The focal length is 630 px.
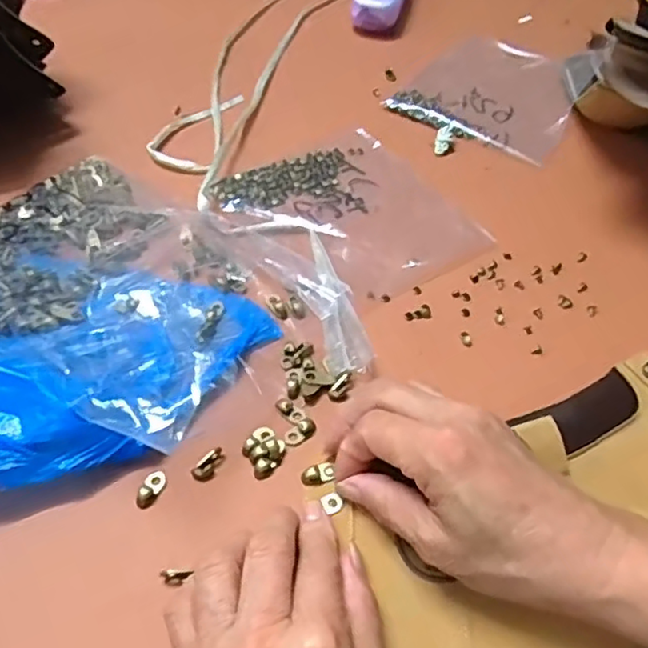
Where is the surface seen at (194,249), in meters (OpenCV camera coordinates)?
(-0.085, -0.049, 0.408)

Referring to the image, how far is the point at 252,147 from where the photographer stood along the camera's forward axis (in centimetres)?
48.5

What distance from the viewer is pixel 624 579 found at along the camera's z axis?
229 mm

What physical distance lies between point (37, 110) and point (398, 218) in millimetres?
320

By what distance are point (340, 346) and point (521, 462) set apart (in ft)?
0.43

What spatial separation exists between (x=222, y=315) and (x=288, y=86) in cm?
26.1

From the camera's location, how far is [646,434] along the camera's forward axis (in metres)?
0.33

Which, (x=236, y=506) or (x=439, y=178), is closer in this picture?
(x=236, y=506)

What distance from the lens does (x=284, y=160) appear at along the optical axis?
1.553 ft

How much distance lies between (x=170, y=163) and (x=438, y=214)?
0.20 m

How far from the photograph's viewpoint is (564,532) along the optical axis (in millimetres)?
238

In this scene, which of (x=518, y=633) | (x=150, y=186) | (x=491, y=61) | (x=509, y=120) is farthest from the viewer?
(x=491, y=61)

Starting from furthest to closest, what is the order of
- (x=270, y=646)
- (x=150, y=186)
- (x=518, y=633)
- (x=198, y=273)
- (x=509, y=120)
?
(x=509, y=120) > (x=150, y=186) > (x=198, y=273) > (x=518, y=633) > (x=270, y=646)

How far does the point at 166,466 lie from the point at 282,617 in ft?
0.36

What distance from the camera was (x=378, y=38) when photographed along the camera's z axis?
598 millimetres

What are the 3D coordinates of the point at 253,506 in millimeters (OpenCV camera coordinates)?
(-34, 89, 303)

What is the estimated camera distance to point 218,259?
403 millimetres

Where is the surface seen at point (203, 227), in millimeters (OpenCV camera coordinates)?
(-81, -65, 419)

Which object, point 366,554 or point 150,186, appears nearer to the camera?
point 366,554

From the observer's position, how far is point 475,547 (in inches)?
9.51

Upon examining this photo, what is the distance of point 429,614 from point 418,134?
361 millimetres

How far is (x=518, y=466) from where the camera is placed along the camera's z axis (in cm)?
24.9

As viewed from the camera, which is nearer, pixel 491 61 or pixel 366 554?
pixel 366 554
